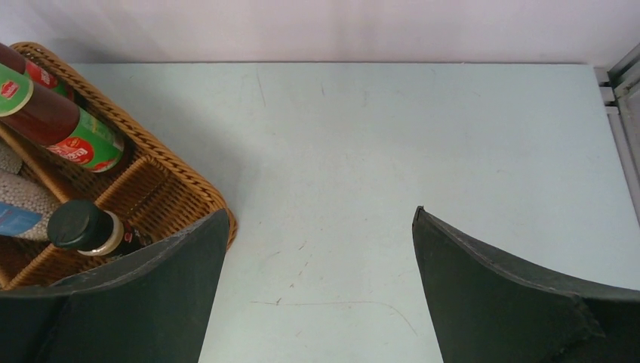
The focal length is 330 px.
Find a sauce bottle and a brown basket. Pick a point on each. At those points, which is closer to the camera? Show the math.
Sauce bottle: pixel (47, 119), depth: about 29.8 cm
Brown basket: pixel (158, 194), depth: about 38.1 cm
Depths: 29.8 < 38.1
Closer to the camera: sauce bottle
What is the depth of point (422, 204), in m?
0.359
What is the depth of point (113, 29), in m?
0.422
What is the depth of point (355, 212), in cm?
36.1
